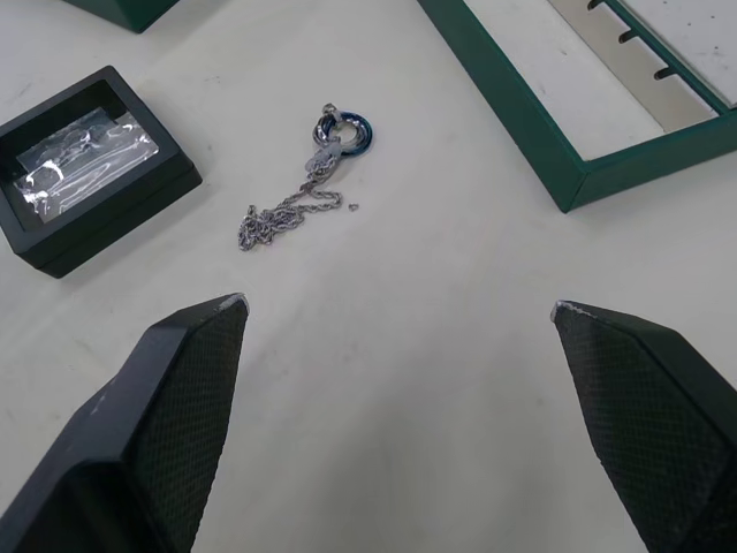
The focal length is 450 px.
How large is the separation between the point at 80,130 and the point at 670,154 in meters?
0.23

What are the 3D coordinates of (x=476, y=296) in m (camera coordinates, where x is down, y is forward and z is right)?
(0.006, 0.147, 0.035)

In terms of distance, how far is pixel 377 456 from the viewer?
0.414 feet

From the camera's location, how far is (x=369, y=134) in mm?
177

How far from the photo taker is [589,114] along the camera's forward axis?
174 millimetres

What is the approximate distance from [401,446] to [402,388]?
0.02m

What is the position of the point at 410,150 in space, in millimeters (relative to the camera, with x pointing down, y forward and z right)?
(-50, 177, 17)

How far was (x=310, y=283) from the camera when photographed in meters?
0.15

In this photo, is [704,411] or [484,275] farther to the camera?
[484,275]

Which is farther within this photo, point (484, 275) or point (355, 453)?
point (484, 275)

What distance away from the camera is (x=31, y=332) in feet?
0.52

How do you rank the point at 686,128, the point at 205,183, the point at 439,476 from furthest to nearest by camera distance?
the point at 205,183 > the point at 686,128 > the point at 439,476

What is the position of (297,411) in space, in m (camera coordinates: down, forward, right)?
(0.040, 0.134, -0.021)

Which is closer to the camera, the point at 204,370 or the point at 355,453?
the point at 204,370

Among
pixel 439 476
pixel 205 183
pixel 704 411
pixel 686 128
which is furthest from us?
pixel 205 183

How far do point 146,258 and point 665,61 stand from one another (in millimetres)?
205

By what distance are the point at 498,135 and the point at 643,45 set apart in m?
0.06

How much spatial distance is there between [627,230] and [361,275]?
93mm

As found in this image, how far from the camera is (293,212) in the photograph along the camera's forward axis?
16.7cm

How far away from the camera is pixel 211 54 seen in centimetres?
21.4

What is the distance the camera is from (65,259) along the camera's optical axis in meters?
0.16

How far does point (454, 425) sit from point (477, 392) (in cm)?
1.2

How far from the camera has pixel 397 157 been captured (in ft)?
0.58
